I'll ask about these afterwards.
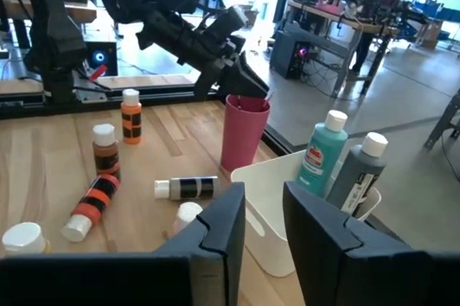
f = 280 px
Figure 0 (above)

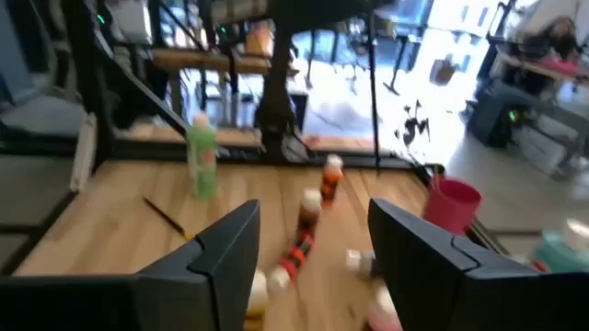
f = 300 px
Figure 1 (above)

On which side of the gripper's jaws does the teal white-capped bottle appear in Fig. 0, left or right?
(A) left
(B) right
(B) right
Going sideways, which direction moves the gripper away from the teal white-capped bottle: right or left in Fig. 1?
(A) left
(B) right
(B) right
